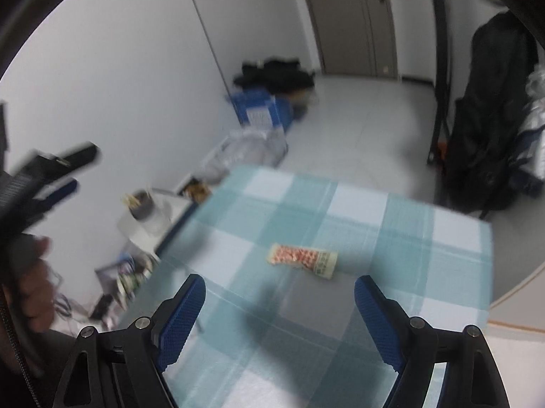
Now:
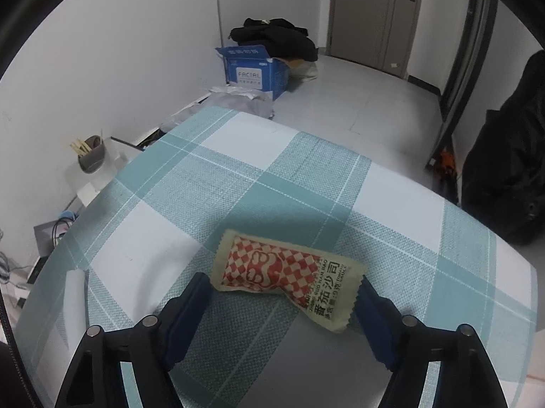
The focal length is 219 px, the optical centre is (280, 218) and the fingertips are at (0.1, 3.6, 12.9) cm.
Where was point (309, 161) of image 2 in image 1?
[302, 192]
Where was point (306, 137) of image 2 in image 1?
[299, 178]
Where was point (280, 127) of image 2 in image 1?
[283, 174]
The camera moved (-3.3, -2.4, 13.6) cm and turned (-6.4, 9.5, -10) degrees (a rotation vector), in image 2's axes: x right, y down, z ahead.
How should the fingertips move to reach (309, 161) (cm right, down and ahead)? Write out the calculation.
In image 1: (302, 192)
Lens distortion: small
With the camera's turn undone = (302, 192) rotated by (6.4, -9.5, 10) degrees = (272, 168)
Shift in x = 272 − 309 = -37 px
Pixels from centre = 272 − 280 = -8 px
Depth = (focal length × move right − pixels from centre × move ahead) ÷ shift = (219 × (-3.3) − (-8) × 13.6) ÷ (-37) = (-722.7 − (-108.8)) ÷ (-37) = -613.9 ÷ (-37) = 16.6 cm
Right of the camera ≈ 2.3 cm
Down from the camera ≈ -4.5 cm
Offset = (right, down, depth) − fingertips = (2.3, -4.5, 16.6) − (0.1, 3.6, 12.9) = (2.2, -8.1, 3.7) cm
Is that point where the fingertips would close? no
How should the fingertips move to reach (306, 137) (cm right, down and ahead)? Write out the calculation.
In image 1: (299, 178)
Lens distortion: small
With the camera's turn undone = (299, 178) rotated by (6.4, -9.5, 10) degrees = (272, 153)
Shift in x = 272 − 306 = -34 px
Pixels from centre = 272 − 280 = -8 px
Depth = (focal length × move right − pixels from centre × move ahead) ÷ shift = (219 × (-3.3) − (-8) × 13.6) ÷ (-34) = (-722.7 − (-108.8)) ÷ (-34) = -613.9 ÷ (-34) = 18.1 cm
Right of the camera ≈ 2.3 cm
Down from the camera ≈ -7.1 cm
Offset = (right, down, depth) − fingertips = (2.3, -7.1, 18.1) − (0.1, 3.6, 12.9) = (2.2, -10.7, 5.2) cm
Is that point where the fingertips would close? no
